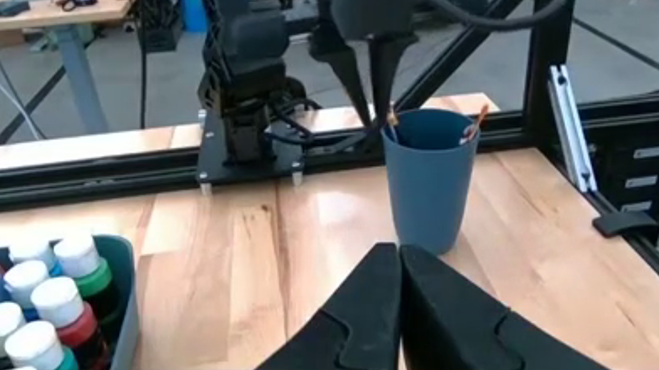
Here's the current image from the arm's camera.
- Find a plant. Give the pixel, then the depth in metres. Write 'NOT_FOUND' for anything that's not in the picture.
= NOT_FOUND
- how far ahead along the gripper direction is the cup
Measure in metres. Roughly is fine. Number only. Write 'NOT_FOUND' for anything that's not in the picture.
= 0.35
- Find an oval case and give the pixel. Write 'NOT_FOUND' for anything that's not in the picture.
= NOT_FOUND
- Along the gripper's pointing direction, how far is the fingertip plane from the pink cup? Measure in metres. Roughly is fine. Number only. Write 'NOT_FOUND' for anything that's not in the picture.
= NOT_FOUND
